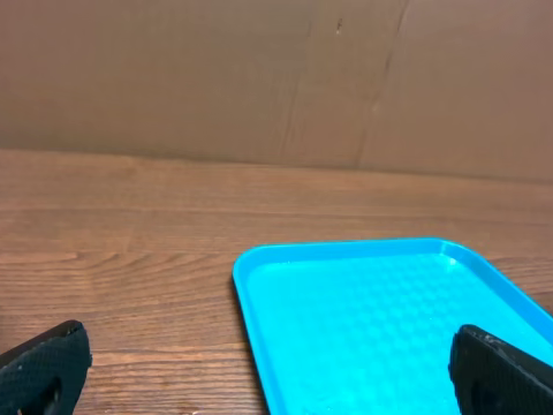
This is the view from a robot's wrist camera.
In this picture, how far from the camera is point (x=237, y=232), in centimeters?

It's 44.4 centimeters away.

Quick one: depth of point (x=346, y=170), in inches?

Estimated at 26.3 inches.

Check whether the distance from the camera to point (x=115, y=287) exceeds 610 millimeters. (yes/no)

no

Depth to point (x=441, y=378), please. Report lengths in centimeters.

It's roughly 30.1 centimeters from the lens.

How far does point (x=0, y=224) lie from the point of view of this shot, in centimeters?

38.5 centimeters from the camera.

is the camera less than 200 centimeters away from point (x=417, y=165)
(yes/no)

yes

